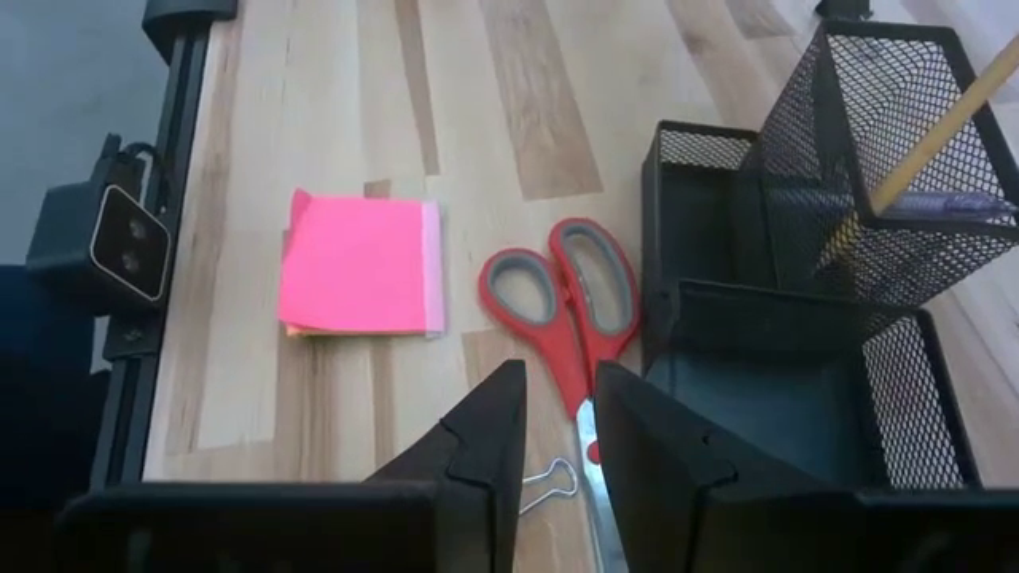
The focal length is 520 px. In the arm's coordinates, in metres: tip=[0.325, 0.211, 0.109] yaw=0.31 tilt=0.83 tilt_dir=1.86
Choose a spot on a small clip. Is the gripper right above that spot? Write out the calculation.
Small clip: at (546, 475)
Spot straight below the gripper: (530, 465)
Offset right in the image ≈ 0.007 m
Offset up in the image ≈ -0.004 m
Image right, in the arm's axes = (cos(yaw), sin(yaw)) = (cos(0.31), sin(0.31)) = (0.952, 0.305)
Image up, in the arm's axes = (-sin(yaw), cos(yaw)) = (-0.305, 0.952)
Move = offset right × image right + offset up × image up = 0.007 × (0.952, 0.305) + (-0.004) × (-0.305, 0.952) = (0.008, -0.002) m
Target = tip + move = (0.325, 0.211) + (0.008, -0.002) = (0.333, 0.209) m
Distance to move = √(0.008² + (-0.002)²) = 0.008 m
Lined up (within 0.02 m)? 0.008 < 0.02, so yes
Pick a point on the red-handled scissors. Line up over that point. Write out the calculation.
Red-handled scissors: at (567, 311)
Spot straight below the gripper: (530, 465)
Offset right in the image ≈ 0.020 m
Offset up in the image ≈ 0.075 m
Image right, in the arm's axes = (cos(yaw), sin(yaw)) = (cos(0.31), sin(0.31)) = (0.952, 0.305)
Image up, in the arm's axes = (-sin(yaw), cos(yaw)) = (-0.305, 0.952)
Move = offset right × image right + offset up × image up = 0.020 × (0.952, 0.305) + 0.075 × (-0.305, 0.952) = (-0.004, 0.077) m
Target = tip + move = (0.325, 0.211) + (-0.004, 0.077) = (0.321, 0.288) m
Distance to move = √((-0.004)² + 0.077²) = 0.077 m
Lined up before moving (within 0.02 m)? 0.077 ≥ 0.02, so no
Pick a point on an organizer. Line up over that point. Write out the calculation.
Organizer: at (798, 303)
Spot straight below the gripper: (530, 465)
Offset right in the image ≈ 0.111 m
Offset up in the image ≈ 0.060 m
Image right, in the arm's axes = (cos(yaw), sin(yaw)) = (cos(0.31), sin(0.31)) = (0.952, 0.305)
Image up, in the arm's axes = (-sin(yaw), cos(yaw)) = (-0.305, 0.952)
Move = offset right × image right + offset up × image up = 0.111 × (0.952, 0.305) + 0.060 × (-0.305, 0.952) = (0.087, 0.091) m
Target = tip + move = (0.325, 0.211) + (0.087, 0.091) = (0.412, 0.302) m
Distance to move = √(0.087² + 0.091²) = 0.126 m
Lined up before moving (within 0.02 m)? 0.126 ≥ 0.02, so no
